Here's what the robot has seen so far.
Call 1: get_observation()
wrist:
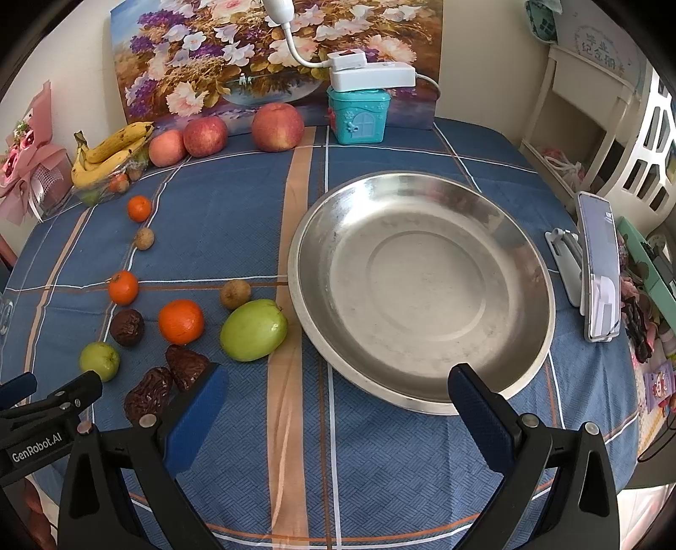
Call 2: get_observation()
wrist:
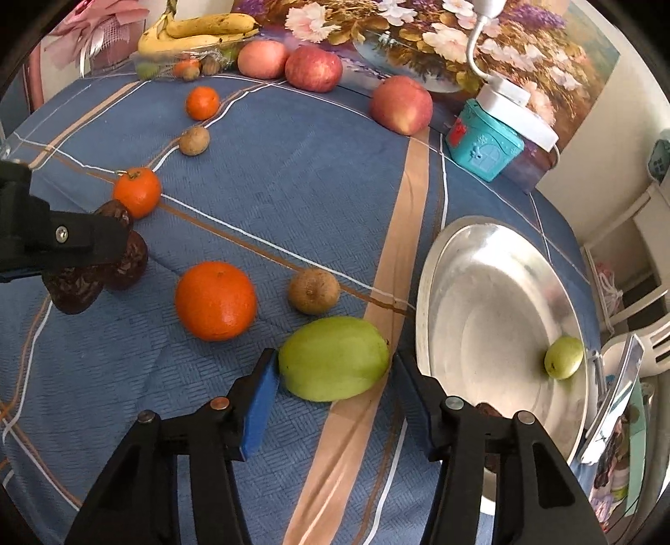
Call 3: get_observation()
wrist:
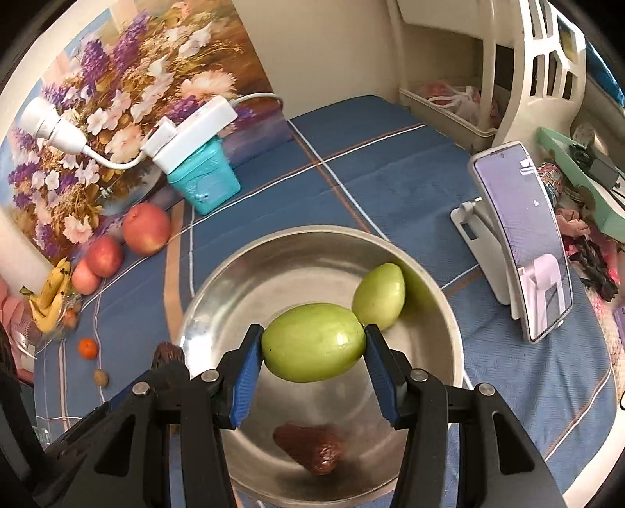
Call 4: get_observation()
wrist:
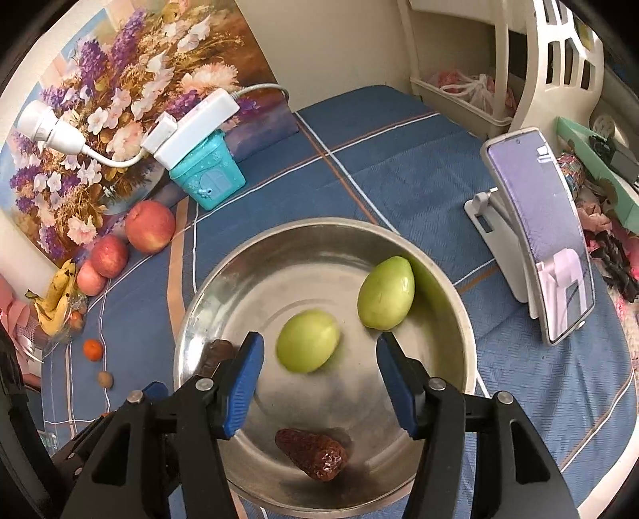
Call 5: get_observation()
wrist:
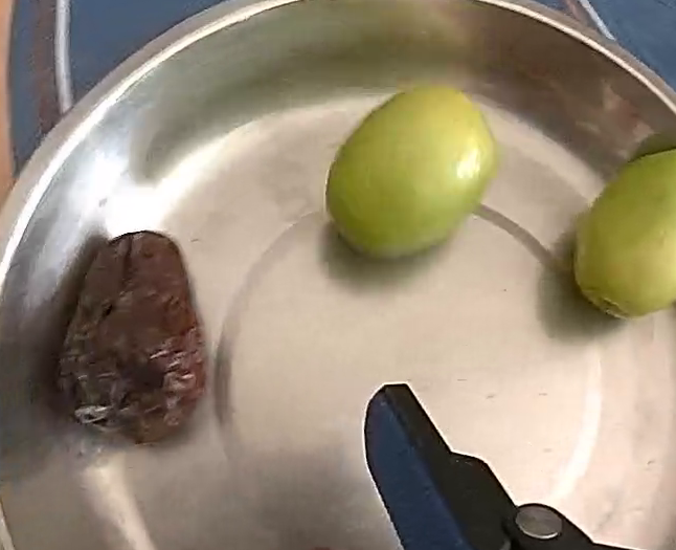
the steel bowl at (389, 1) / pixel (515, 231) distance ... 8.0 cm
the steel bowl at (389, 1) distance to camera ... 18.6 cm
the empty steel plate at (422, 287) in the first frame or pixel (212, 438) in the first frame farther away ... The empty steel plate at (422, 287) in the first frame
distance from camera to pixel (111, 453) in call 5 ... 15.8 cm
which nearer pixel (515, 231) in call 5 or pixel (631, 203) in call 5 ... Pixel (631, 203) in call 5
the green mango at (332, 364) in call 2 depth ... 10.3 cm
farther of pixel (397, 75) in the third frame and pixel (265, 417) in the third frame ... Pixel (397, 75) in the third frame
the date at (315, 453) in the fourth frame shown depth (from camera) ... 12.7 cm
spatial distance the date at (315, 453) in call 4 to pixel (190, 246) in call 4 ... 26.5 cm
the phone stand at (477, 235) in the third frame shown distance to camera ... 19.3 cm
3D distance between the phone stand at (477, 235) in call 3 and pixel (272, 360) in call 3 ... 21.5 cm
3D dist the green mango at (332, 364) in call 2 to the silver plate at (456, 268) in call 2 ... 12.8 cm
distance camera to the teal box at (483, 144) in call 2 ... 23.7 cm
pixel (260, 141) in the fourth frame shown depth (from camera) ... 32.4 cm
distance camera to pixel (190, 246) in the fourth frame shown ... 27.7 cm
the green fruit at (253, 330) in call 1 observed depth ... 16.6 cm
